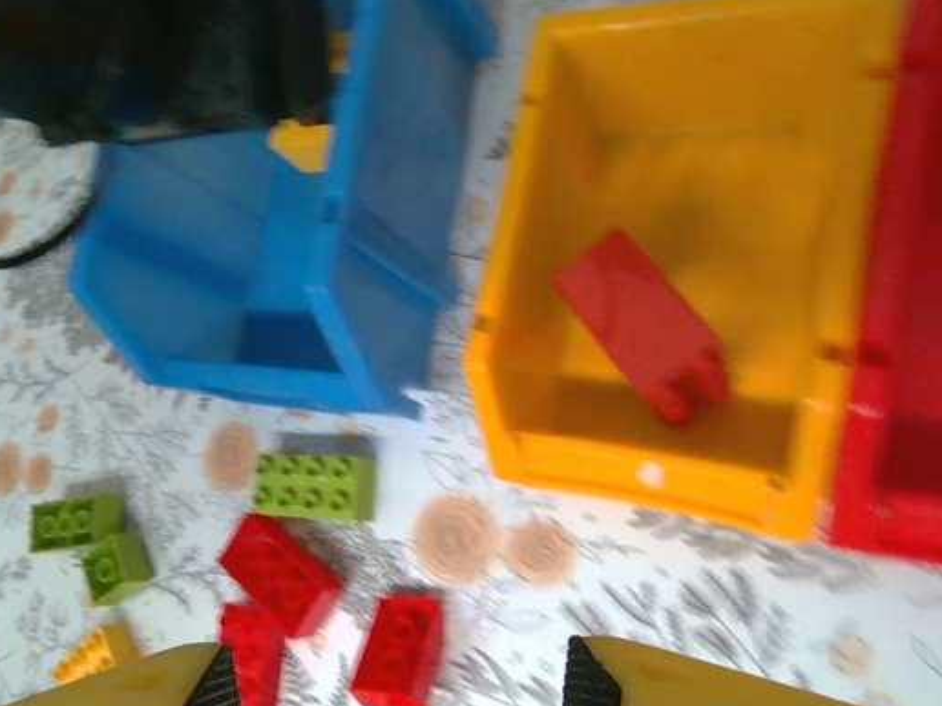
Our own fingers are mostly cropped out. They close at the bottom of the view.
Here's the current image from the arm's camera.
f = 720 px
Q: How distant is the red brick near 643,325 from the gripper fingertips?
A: 18.5 centimeters.
